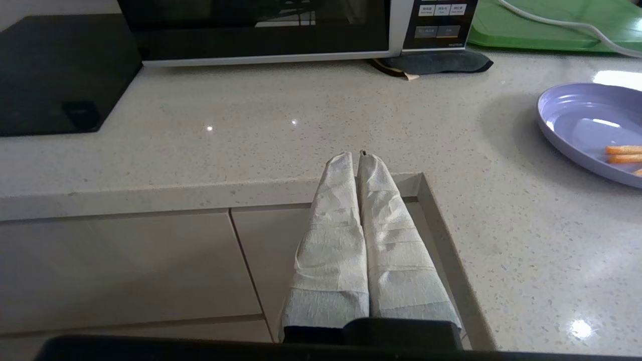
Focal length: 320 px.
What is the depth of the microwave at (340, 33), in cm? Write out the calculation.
Real span ≈ 48.2 cm
Edges: (132, 33), (468, 33)
Span in pixels = 468 - 132 = 336 px
Distance from the camera = focal length * real span / span in pixels = 320 * 48.2 / 336 = 45.9 cm
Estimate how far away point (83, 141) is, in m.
0.399
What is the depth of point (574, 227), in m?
0.301
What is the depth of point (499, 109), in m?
0.439
